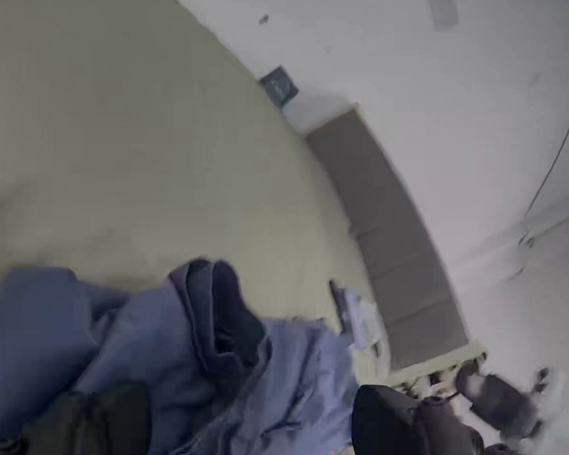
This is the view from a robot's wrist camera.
Question: Check whether the distance from the camera to the surface at (284, 221) exceeds 200 millimeters.
Options: Yes | No
Answer: Yes

Question: What distance is the surface at (316, 155) from the camera at?
Options: 1238 millimeters | 626 millimeters | 2448 millimeters
Answer: 1238 millimeters

Question: What's the depth of the surface at (452, 196) in this frame?
Options: 4112 millimeters | 2384 millimeters
Answer: 2384 millimeters

Question: Work out how far the surface at (211, 76) is from the camera's viewpoint.
Options: 1031 millimeters | 229 millimeters | 108 millimeters | 486 millimeters
Answer: 486 millimeters

Question: For this image, determine the depth of the surface at (361, 95).
Options: 761 millimeters | 1308 millimeters
Answer: 1308 millimeters

Question: Between the surface at (375, 169) and the surface at (230, 187), which is nearer the lens?
Options: the surface at (230, 187) | the surface at (375, 169)
Answer: the surface at (230, 187)

